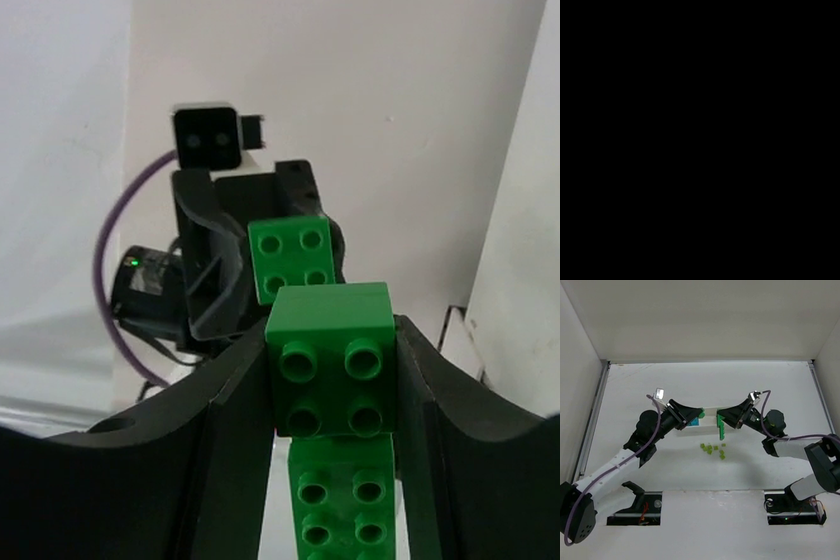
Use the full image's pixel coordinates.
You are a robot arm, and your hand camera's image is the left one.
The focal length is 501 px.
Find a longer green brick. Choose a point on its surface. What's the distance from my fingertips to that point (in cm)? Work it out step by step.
Where the fingertips would meet: pixel (337, 325), depth ≈ 14.9 cm
Longer green brick: pixel (328, 377), depth ≈ 12.4 cm
Ahead = object depth - fingertip depth = 12.4 - 14.9 = -2.5 cm
Right of the fingertips ≈ -0.2 cm
Down from the fingertips ≈ 1.0 cm
Distance = sqrt(ahead^2 + right^2 + down^2) = sqrt((-2.5)^2 + (-0.2)^2 + 1.0^2) = 2.7 cm
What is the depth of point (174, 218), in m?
0.760
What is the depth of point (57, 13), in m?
0.723
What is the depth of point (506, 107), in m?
0.731
